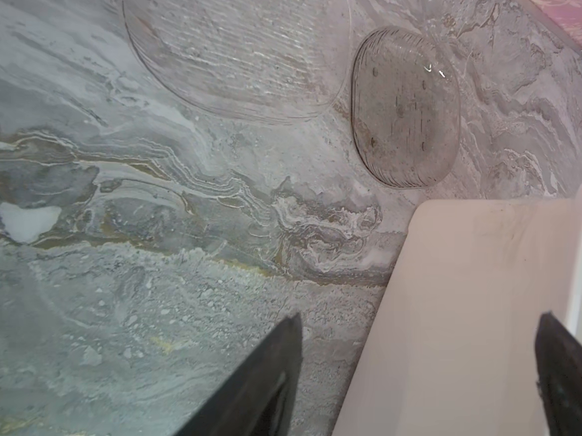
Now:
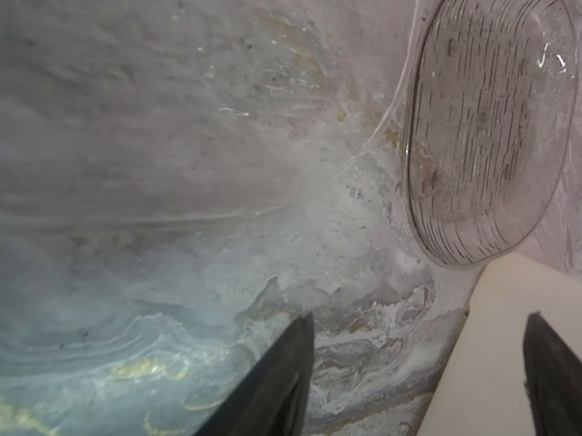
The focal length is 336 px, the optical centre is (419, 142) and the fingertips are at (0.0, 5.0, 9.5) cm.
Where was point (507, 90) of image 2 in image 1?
[416, 97]
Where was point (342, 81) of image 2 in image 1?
[318, 85]
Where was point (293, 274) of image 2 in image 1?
[298, 177]
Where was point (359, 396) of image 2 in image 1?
[337, 267]
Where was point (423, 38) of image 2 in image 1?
[353, 64]
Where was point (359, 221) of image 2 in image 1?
[330, 157]
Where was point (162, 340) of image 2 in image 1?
[240, 192]
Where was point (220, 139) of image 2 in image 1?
[266, 105]
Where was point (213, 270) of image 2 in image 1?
[262, 164]
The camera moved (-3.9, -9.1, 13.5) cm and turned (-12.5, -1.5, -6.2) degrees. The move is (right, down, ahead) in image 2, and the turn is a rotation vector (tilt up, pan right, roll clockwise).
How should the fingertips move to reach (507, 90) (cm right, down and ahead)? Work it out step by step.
Match in image 1: (416, 97)
Lens distortion: small
With the camera's turn undone = (416, 97) rotated by (12.5, 1.5, 6.2) degrees = (434, 19)
Disparity in x = 434 − 507 = -73 px
Pixels from centre = 434 − 419 = 15 px
Depth = (focal length × move right − pixels from centre × move ahead) / disparity = (336 × (-3.9) − 15 × 13.5) / (-73) = (-1310.4 − 202.5) / (-73) = -1512.9 / (-73) = 20.7 cm
Right of the camera ≈ 5.5 cm
Down from the camera ≈ -3.0 cm
From the fingertips = (right, down, depth) − fingertips = (5.5, -3.0, 20.7) − (0.0, 5.0, 9.5) = (5.5, -8.0, 11.2) cm
Between the fingers? no
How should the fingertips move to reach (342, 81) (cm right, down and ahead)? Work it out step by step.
Match in image 1: (318, 85)
Lens distortion: small
With the camera's turn undone = (318, 85) rotated by (12.5, 1.5, 6.2) degrees = (332, -5)
Disparity in y = -5 − 81 = -86 px
Pixels from centre = -5 − 142 = -147 px
Depth = (focal length × move down − pixels from centre × move ahead) / disparity = (336 × (-9.1) − (-147) × 13.5) / (-86) = (-3057.6 − (-1984.5)) / (-86) = -1073.1 / (-86) = 12.5 cm
Right of the camera ≈ -2.9 cm
Down from the camera ≈ -2.1 cm
From the fingertips = (right, down, depth) − fingertips = (-2.9, -2.1, 12.5) − (0.0, 5.0, 9.5) = (-2.9, -7.1, 3.0) cm
Between the fingers? no
